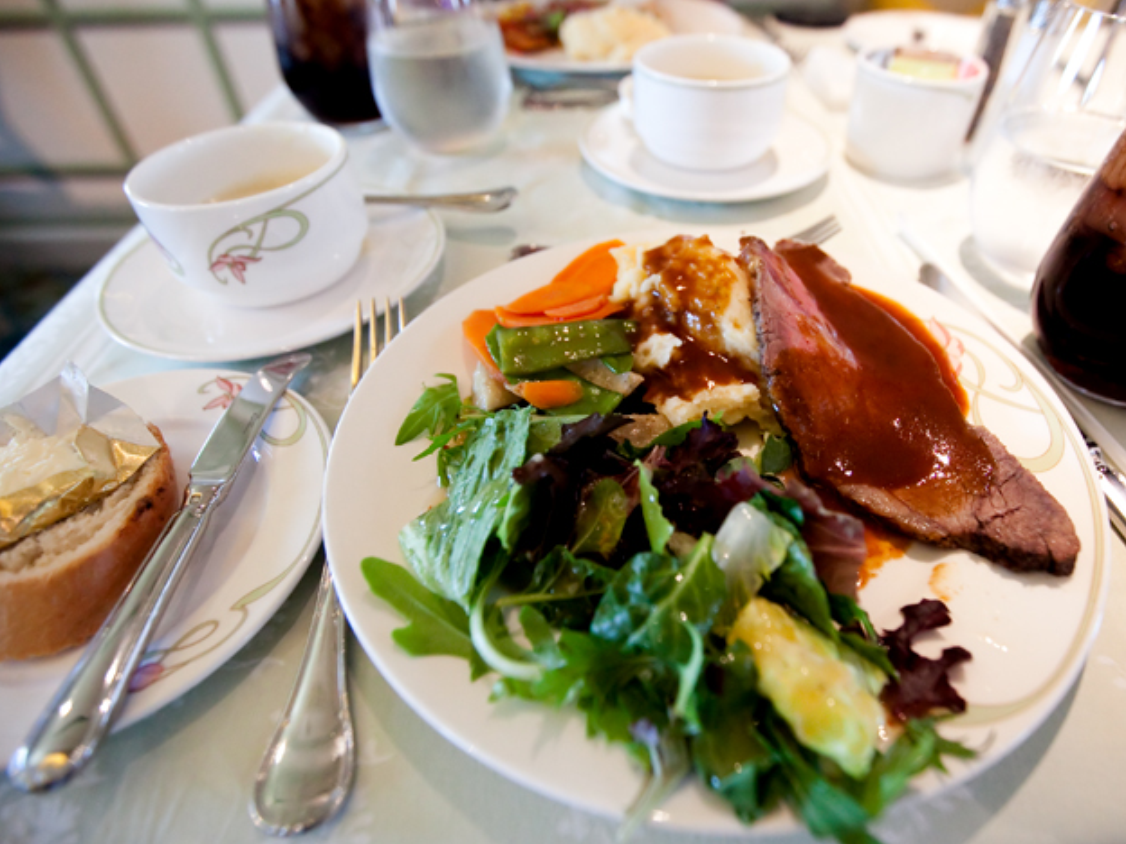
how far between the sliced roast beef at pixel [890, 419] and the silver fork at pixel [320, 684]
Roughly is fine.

Somewhere around 21 cm.

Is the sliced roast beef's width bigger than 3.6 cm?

yes

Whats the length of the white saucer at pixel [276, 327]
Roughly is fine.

That's around 15 cm.

